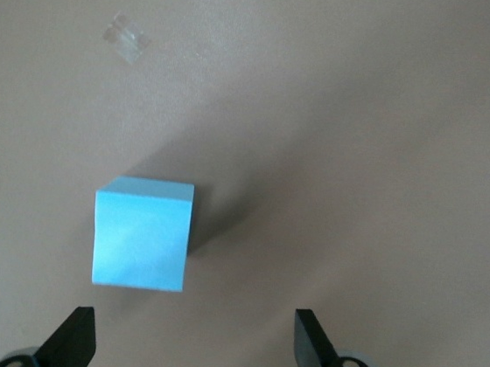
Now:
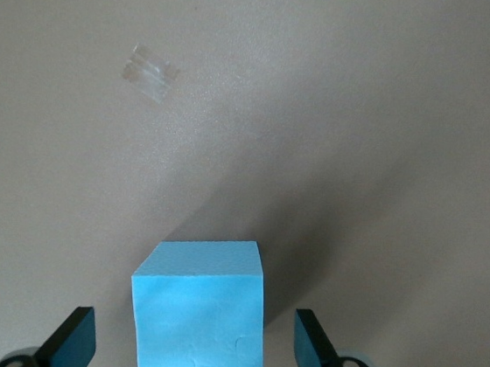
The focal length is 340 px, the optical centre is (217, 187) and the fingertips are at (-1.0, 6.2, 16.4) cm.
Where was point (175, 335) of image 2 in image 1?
[123, 239]
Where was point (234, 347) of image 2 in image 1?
[165, 251]
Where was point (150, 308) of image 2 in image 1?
[108, 217]
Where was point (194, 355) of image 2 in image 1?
[136, 254]
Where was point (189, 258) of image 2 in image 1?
[140, 187]
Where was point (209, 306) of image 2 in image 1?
[151, 220]
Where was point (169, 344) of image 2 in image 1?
[118, 245]
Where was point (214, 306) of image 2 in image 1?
[154, 220]
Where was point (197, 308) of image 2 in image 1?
[142, 220]
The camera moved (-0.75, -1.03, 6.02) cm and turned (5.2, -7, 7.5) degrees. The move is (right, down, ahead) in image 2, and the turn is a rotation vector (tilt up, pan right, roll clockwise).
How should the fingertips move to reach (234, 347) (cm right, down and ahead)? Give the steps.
Same point in image 1: (165, 251)
Lens distortion: small
Without the rotation = (165, 251) rotated by (-5.2, 7, -7.5) degrees = (217, 286)
Disparity in y = 286 - 347 = -61 px
Pixels from centre = 286 - 187 = 99 px
Depth = (focal length * move down - pixels from centre * move ahead) / disparity = (340 * (-1.03) - 99 * 6.02) / (-61) = (-350.2 - 595.98) / (-61) = -946.18 / (-61) = 15.5 cm
Right of the camera = (x - centre x) * depth / focal length = (234 - 217) * 15.5 / 340 = 0.8 cm
Down from the camera = (y - centre y) * depth / focal length = (347 - 187) * 15.5 / 340 = 7.3 cm
Offset = (right, down, depth) - fingertips = (0.8, 7.3, 15.5) - (-1.0, 6.2, 16.4) = (1.8, 1.1, -0.9) cm
Between the fingers? maybe
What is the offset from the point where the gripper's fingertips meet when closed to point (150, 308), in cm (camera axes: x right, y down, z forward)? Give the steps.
Same point in image 1: (108, 217)
Lens distortion: small
Without the rotation = (108, 217) rotated by (-5.2, 7, -7.5) degrees = (158, 258)
Disparity in y = 258 - 308 = -50 px
Pixels from centre = 258 - 187 = 71 px
Depth = (focal length * move down - pixels from centre * move ahead) / disparity = (340 * (-1.03) - 71 * 6.02) / (-50) = (-350.2 - 427.42) / (-50) = -777.62 / (-50) = 15.6 cm
Right of the camera = (x - centre x) * depth / focal length = (150 - 217) * 15.6 / 340 = -3.1 cm
Down from the camera = (y - centre y) * depth / focal length = (308 - 187) * 15.6 / 340 = 5.6 cm
Offset = (right, down, depth) - fingertips = (-3.1, 5.6, 15.6) - (-1.0, 6.2, 16.4) = (-2.1, -0.6, -0.8) cm
Between the fingers? yes
